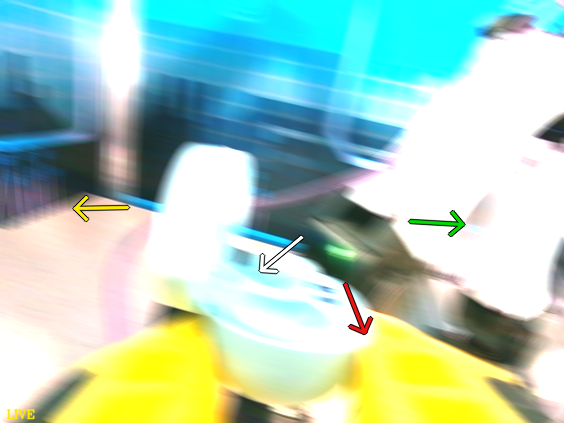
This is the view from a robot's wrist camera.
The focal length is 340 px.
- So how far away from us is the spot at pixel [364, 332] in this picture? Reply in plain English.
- Roughly 7.5 centimeters.
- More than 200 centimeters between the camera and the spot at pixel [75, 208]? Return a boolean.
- false
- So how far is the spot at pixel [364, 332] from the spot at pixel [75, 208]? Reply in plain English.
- approx 80.0 centimeters
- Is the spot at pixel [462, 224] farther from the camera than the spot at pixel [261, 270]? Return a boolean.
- true
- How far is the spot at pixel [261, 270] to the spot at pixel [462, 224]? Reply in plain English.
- Roughly 72.5 centimeters in a straight line.
